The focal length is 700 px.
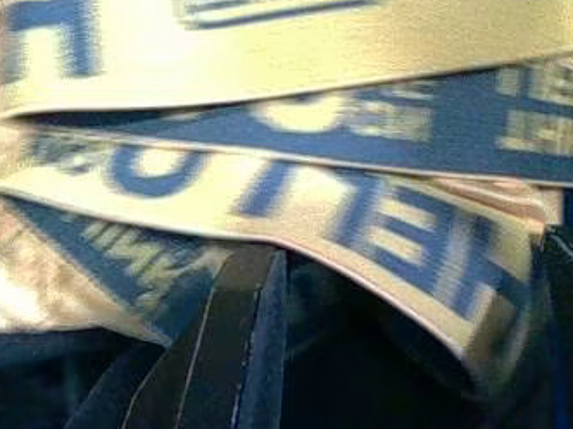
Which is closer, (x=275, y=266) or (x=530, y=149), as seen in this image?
(x=275, y=266)

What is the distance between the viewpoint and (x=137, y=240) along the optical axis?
11.7cm

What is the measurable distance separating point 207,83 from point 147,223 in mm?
25

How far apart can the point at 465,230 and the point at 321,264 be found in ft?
0.083

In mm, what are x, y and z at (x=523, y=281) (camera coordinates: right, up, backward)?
(41, -12, -118)

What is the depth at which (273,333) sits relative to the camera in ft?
0.300

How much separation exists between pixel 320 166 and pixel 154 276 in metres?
0.033

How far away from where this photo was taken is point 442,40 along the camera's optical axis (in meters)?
0.117

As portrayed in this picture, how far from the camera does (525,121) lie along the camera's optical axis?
0.122 metres

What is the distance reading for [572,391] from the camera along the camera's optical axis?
0.292ft

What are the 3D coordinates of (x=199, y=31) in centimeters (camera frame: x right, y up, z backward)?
(-1.4, 3.1, -11.6)

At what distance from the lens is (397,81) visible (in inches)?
4.59

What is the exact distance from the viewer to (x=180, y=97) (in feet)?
0.379

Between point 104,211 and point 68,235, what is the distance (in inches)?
0.46

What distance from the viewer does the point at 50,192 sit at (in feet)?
0.379

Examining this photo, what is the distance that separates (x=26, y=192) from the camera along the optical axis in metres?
0.116

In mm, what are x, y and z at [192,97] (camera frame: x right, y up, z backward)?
(-15, 19, -116)

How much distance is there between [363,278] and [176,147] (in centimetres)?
3.8

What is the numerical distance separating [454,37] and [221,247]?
0.053 metres
